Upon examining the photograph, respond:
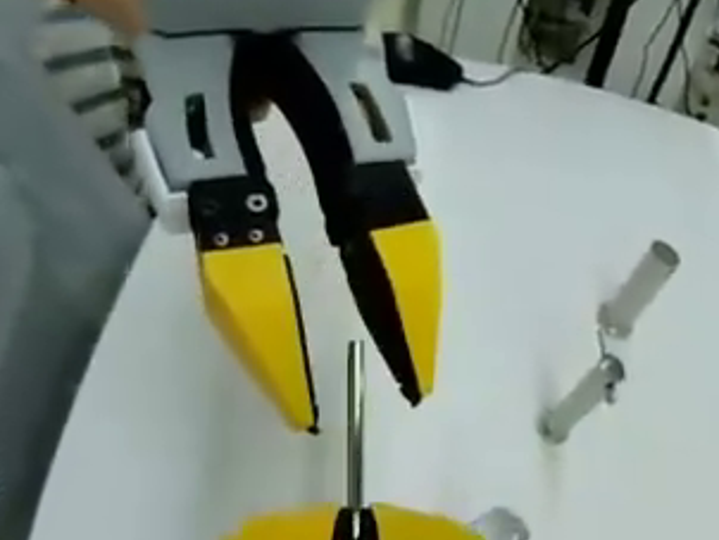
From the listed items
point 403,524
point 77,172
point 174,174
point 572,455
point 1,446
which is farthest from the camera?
point 77,172

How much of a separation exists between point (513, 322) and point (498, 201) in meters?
0.10

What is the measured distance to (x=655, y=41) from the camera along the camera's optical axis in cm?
159.7

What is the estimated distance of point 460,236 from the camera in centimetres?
31.6

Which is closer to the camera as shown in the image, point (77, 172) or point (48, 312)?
point (48, 312)

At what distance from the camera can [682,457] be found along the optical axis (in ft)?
0.74

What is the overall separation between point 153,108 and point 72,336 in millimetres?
175

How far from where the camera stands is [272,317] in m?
0.12

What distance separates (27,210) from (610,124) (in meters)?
0.49

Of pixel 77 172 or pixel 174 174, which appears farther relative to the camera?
pixel 77 172

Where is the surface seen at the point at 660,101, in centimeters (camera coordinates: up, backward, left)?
(73.0, -180.1, -129.3)

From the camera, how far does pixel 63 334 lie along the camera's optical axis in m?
0.24

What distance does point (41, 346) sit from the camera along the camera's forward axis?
223 mm

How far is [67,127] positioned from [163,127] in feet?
0.56

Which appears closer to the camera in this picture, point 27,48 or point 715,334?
point 27,48

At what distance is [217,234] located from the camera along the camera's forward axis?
0.12 meters

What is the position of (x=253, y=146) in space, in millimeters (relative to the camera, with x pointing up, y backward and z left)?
(36, -143, 31)

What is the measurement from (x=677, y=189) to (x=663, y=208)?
4.5cm

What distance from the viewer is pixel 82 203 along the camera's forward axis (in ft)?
0.86

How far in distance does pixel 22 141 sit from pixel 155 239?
0.337 ft

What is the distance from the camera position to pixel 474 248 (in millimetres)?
310

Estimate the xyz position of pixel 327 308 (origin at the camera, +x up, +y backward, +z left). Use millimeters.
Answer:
(-20, -270, 17)

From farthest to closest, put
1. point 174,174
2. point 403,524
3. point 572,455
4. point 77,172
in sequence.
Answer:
point 77,172
point 572,455
point 174,174
point 403,524
